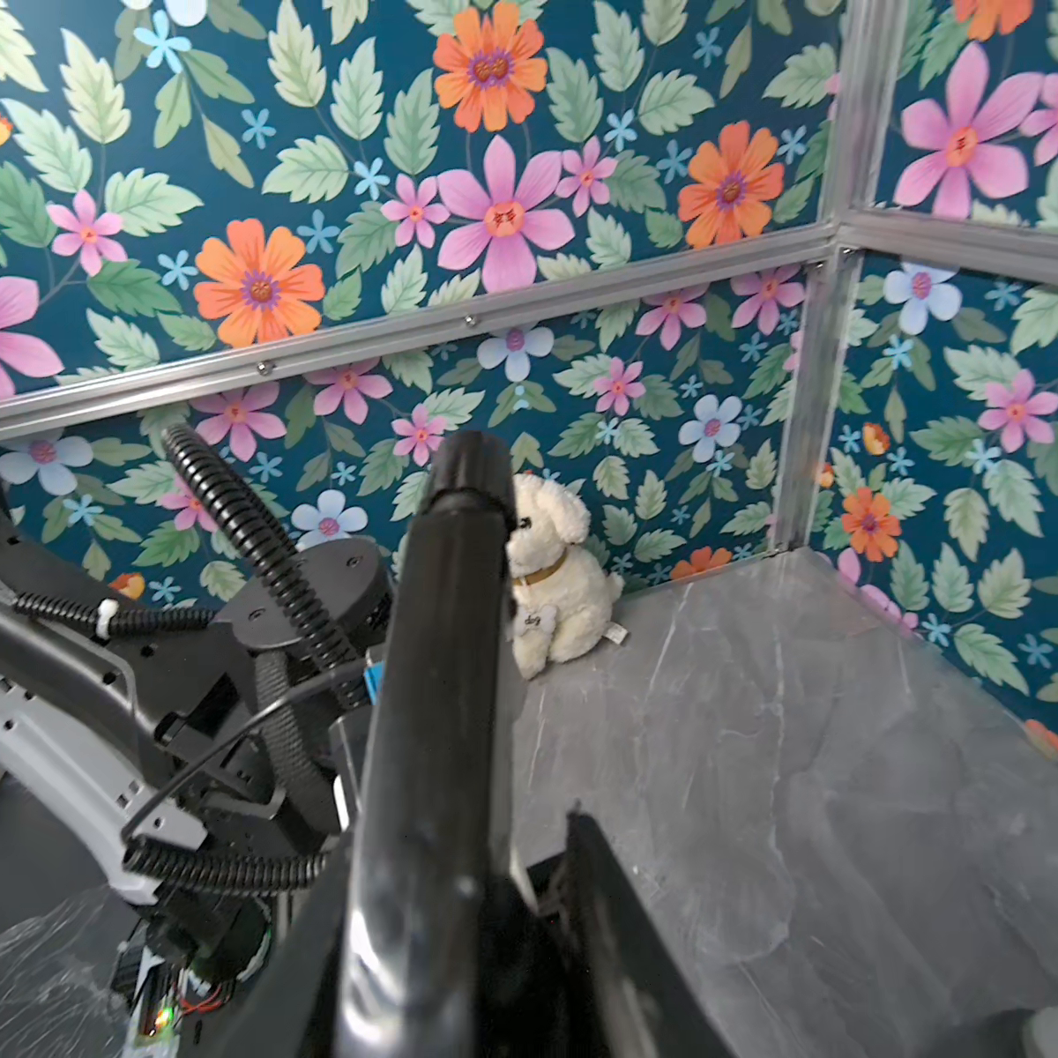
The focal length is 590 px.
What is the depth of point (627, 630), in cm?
73.8
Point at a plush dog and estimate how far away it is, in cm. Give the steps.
Position in the image: (557, 578)
Endpoints: (555, 480), (570, 661)
Size in pixels = sqrt((570 - 555)^2 + (661 - 480)^2) = 182 px
True size: about 20.5 cm
Distance from the camera = focal length * true size / size in pixels = 590 * 20.5 / 182 = 66.5 cm
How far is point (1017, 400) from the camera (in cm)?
54.0
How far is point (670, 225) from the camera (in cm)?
62.4
